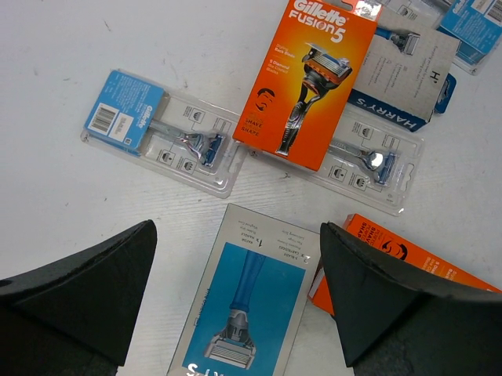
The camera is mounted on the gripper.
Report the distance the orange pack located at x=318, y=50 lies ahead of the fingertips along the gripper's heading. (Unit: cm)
Something like 24.7 cm.
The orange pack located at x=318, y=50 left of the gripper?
No.
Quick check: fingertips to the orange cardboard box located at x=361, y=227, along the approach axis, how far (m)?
Around 0.085 m to go.
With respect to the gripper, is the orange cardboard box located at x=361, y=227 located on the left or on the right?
The orange cardboard box located at x=361, y=227? right.
